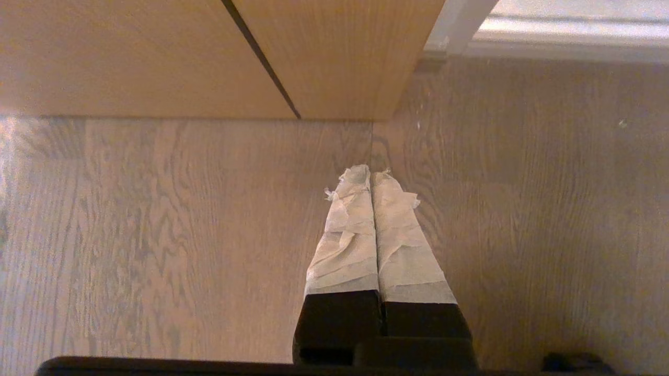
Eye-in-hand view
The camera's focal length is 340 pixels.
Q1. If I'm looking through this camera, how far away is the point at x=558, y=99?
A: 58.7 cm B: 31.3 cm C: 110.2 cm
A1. A: 58.7 cm

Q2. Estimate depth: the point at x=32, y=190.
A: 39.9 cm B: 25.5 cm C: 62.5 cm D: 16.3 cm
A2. C: 62.5 cm

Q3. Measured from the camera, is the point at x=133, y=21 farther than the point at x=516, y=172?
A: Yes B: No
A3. B: No

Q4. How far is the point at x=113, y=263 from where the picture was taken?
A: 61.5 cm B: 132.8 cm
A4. A: 61.5 cm

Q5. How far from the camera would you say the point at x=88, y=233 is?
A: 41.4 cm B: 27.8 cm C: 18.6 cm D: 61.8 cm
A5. D: 61.8 cm

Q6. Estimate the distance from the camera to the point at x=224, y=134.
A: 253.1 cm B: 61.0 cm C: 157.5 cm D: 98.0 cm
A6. B: 61.0 cm

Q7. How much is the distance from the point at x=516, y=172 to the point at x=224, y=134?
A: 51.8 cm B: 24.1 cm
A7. A: 51.8 cm

